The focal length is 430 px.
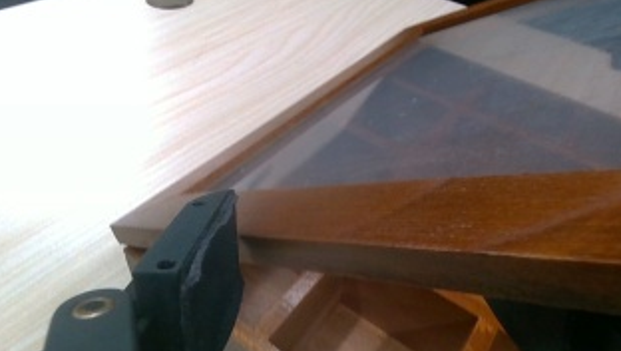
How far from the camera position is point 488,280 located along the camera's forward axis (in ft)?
0.218

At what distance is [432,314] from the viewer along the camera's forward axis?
0.181 meters

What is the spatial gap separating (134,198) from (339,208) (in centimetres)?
19.7

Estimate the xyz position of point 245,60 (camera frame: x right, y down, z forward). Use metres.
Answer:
(-0.058, -0.103, 0.394)

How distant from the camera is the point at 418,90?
234mm

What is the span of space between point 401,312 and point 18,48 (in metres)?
0.386

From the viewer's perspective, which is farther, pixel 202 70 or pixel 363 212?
pixel 202 70

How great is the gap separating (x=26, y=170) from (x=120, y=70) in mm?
127

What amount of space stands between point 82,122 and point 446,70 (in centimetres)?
25.0

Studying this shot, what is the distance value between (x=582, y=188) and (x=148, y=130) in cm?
29.1

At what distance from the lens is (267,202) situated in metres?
0.136

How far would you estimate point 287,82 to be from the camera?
0.374 metres

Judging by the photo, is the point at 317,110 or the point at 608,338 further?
the point at 317,110

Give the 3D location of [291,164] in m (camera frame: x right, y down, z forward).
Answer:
(-0.009, -0.005, 0.204)

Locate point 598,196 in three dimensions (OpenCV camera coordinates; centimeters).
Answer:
(4.4, 0.3, 6.6)

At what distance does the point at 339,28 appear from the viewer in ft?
1.507

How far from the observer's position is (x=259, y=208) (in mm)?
134

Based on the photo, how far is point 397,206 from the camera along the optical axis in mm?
89

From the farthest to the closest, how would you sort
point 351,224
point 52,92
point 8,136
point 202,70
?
point 202,70 > point 52,92 > point 8,136 > point 351,224

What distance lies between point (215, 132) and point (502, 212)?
10.45 inches

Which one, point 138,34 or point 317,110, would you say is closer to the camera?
point 317,110

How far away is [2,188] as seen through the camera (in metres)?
0.259

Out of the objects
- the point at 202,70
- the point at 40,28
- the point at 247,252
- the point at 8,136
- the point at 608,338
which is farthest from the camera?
the point at 40,28
